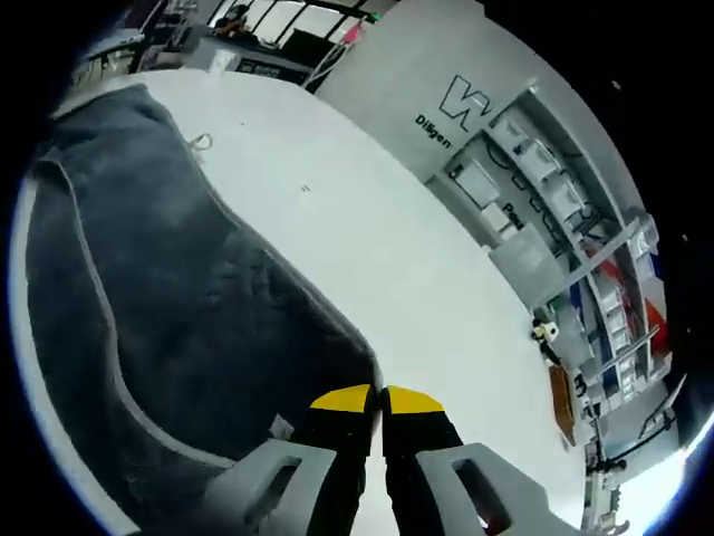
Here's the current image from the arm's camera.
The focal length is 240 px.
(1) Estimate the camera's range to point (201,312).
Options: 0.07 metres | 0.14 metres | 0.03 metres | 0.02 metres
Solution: 0.14 metres
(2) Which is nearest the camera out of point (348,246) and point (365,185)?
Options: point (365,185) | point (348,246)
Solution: point (348,246)
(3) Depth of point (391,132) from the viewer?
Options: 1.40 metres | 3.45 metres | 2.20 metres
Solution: 2.20 metres
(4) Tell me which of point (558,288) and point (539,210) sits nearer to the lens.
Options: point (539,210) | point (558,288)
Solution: point (558,288)
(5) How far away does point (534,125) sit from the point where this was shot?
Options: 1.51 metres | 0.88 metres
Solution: 1.51 metres
